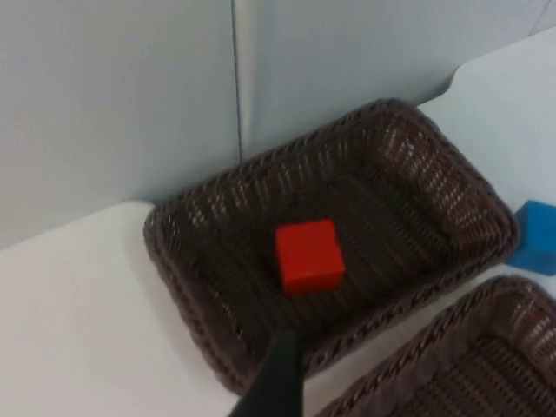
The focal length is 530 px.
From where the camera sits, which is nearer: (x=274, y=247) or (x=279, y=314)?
(x=279, y=314)

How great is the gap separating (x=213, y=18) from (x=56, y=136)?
152 mm

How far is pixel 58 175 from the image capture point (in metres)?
0.456

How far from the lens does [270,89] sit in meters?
0.498

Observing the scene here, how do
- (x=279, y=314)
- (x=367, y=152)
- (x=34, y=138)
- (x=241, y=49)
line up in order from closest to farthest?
(x=34, y=138) → (x=241, y=49) → (x=279, y=314) → (x=367, y=152)

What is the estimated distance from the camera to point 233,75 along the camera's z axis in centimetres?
45.7

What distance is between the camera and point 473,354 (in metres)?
0.466

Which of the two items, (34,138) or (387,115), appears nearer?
(34,138)

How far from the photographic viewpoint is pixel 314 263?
1.441 ft

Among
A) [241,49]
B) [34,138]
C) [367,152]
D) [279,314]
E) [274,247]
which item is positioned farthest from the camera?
[367,152]

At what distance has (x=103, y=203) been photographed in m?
0.521

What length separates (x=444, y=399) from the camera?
0.448 metres

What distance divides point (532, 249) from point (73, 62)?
0.407 m

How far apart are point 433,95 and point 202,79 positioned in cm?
33.9

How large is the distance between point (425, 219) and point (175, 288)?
0.252 meters

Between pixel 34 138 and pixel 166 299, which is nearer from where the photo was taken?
pixel 34 138

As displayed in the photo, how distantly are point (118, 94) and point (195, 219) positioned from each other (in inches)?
4.96

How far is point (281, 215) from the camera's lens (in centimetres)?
52.0

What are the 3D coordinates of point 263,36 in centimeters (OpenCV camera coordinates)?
(-1.4, -14.8, 43.5)

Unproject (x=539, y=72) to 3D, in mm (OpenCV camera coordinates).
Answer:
(307, -174, 641)

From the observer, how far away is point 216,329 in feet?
1.385

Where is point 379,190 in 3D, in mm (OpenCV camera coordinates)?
(99, -28, 536)

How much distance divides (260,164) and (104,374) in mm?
227
